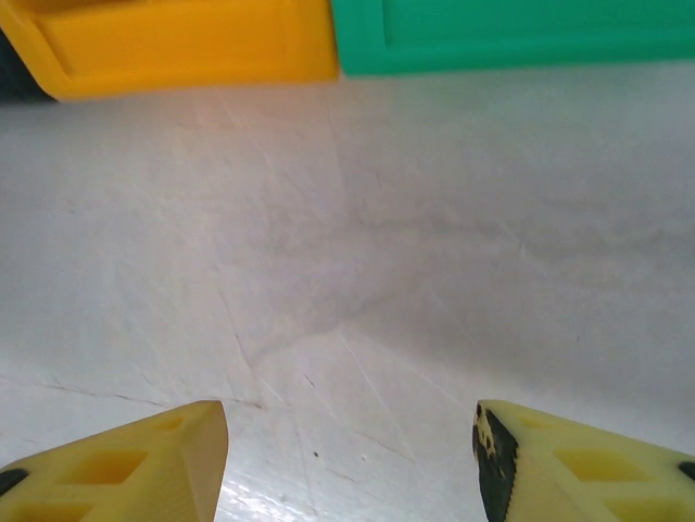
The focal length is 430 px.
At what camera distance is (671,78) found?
14.3 cm

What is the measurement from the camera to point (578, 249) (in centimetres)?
14.4

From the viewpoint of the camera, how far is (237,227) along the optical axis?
177mm

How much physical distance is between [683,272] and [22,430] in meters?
0.272

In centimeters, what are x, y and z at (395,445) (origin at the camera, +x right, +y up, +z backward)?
(1.9, -6.5, -15.2)

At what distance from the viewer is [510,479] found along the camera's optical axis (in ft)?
0.242

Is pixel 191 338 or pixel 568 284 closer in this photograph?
pixel 568 284

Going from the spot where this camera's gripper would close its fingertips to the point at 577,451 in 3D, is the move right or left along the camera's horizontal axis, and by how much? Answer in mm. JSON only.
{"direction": "right", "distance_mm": 37}

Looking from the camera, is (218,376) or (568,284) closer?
(568,284)

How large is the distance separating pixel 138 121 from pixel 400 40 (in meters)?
0.129

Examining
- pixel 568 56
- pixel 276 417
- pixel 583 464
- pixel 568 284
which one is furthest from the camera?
pixel 276 417

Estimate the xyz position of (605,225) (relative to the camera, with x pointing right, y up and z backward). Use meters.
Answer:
(0.089, 0.012, -0.143)

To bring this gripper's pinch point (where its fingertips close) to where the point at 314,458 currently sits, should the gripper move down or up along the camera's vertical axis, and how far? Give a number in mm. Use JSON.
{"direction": "down", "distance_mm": 38}

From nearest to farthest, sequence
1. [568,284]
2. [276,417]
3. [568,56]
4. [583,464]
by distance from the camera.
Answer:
[583,464], [568,56], [568,284], [276,417]

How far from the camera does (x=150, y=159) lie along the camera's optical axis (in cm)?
19.1

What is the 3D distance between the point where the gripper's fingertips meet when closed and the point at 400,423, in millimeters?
67

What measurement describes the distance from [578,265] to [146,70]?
167mm

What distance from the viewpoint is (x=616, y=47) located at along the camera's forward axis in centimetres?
12.0

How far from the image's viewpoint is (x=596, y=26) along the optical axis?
11.8 cm

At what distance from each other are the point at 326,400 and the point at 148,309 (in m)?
0.087

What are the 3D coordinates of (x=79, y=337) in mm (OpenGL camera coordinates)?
(-118, -34, -190)

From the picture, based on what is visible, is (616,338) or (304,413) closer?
(616,338)

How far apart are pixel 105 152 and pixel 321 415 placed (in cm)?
15.4

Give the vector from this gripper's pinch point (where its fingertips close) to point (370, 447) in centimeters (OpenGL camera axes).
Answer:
(0.9, -3.2, -6.1)

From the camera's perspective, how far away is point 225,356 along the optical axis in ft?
0.564

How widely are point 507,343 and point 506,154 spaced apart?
0.220ft

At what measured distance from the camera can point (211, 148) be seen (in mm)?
184
